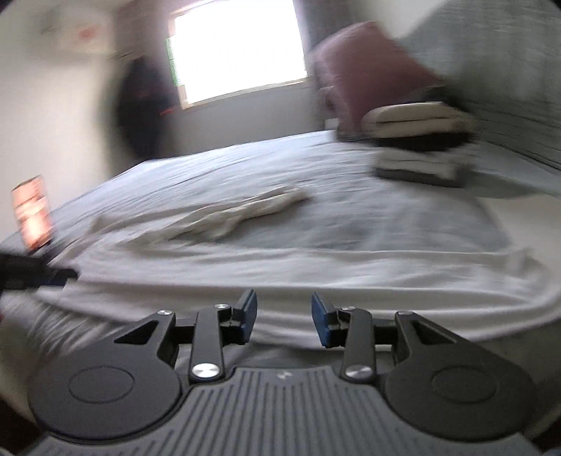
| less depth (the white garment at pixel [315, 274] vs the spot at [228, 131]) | the white garment at pixel [315, 274] |
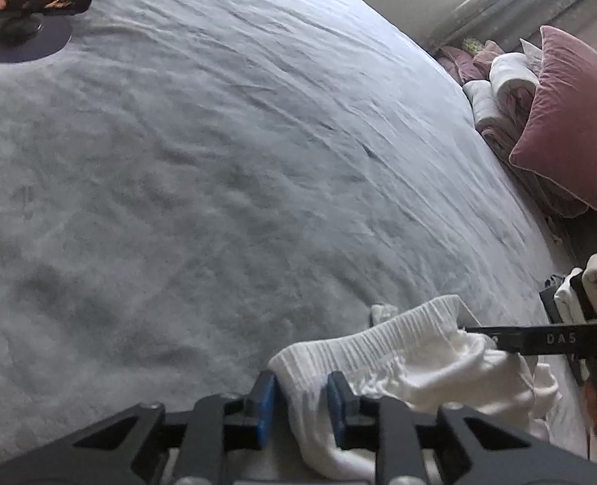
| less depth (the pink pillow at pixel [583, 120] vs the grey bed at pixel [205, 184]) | the grey bed |
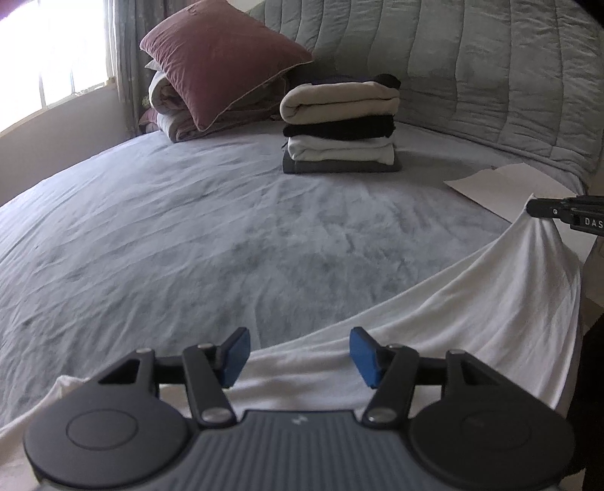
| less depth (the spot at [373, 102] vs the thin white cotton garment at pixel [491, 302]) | the thin white cotton garment at pixel [491, 302] |
